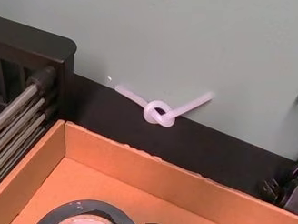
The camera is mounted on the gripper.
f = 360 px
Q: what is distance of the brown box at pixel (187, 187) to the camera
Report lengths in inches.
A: 10.4 inches.
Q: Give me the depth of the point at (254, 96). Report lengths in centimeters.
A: 30.9 centimeters.
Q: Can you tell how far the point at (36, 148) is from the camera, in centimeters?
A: 25.2 centimeters.
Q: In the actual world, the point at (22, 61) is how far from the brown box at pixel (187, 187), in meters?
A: 0.156 meters.
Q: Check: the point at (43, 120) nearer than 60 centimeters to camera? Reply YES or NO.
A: YES.
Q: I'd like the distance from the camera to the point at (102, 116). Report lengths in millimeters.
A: 346 millimeters.
